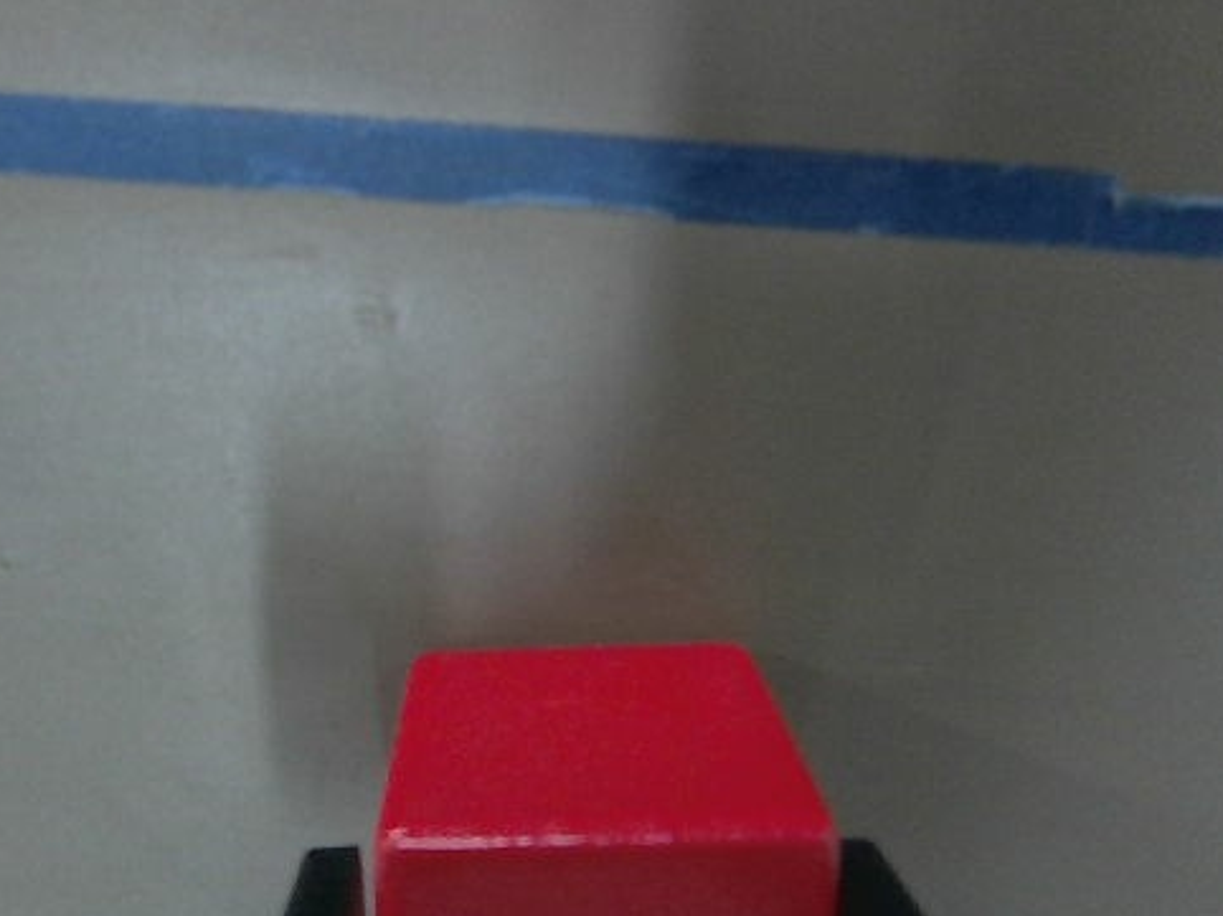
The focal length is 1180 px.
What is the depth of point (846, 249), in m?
0.15
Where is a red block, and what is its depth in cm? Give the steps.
Location: (607, 869)
Endpoints: (379, 865), (836, 865)
Size in pixels = 836 − 379 = 457 px
True size ≈ 4.8 cm
Distance = focal length × true size ÷ size in pixels = 1180 × 4.8 ÷ 457 = 12.4 cm
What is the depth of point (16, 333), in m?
0.16
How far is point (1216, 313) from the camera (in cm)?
15.7
